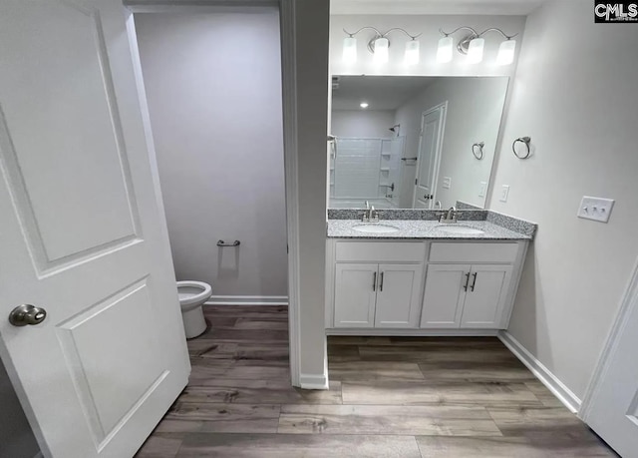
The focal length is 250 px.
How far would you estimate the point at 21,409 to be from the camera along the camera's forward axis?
3.34 ft

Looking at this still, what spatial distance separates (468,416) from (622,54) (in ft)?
6.60

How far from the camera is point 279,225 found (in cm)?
223

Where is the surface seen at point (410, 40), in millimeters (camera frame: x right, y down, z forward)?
(676, -1397, 1824)

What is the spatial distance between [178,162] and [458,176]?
2.40 m

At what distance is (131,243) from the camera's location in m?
1.10

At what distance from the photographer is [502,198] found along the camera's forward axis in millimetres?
1994

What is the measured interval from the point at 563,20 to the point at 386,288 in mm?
2007

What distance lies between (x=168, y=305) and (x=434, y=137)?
7.49ft

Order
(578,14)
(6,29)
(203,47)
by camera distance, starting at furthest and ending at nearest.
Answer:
(203,47) > (578,14) > (6,29)

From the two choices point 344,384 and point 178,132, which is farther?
point 178,132

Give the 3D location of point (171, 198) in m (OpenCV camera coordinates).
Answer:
(-1.30, -0.27, 2.17)

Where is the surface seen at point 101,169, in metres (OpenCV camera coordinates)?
(-0.85, -0.23, 0.96)

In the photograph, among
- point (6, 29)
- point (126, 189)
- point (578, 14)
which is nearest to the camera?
point (6, 29)

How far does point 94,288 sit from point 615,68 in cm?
257

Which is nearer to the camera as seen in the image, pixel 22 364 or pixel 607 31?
pixel 22 364

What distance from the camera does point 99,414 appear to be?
38.6 inches

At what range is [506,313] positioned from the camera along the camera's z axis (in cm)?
189

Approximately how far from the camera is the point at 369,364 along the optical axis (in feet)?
5.65

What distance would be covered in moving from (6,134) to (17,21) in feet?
1.12

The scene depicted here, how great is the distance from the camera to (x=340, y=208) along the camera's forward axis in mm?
2178

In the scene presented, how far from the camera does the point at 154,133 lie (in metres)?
2.03
